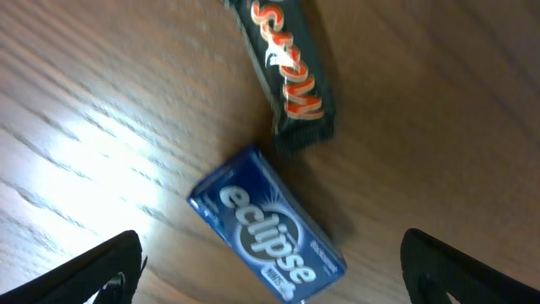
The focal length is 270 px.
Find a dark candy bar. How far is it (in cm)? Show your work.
Position in the image: (271, 19)
Endpoints: (259, 76), (316, 56)
Size in pixels = sqrt((316 - 259)^2 + (76 - 56)^2) = 60 px
True size: about 2.5 cm
Distance = focal length * true size / size in pixels = 270 * 2.5 / 60 = 11.2 cm
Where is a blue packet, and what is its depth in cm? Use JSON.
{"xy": [242, 199], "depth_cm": 12.0}
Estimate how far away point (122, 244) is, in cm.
8.5
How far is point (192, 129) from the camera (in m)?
0.133
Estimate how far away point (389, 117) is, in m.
0.136
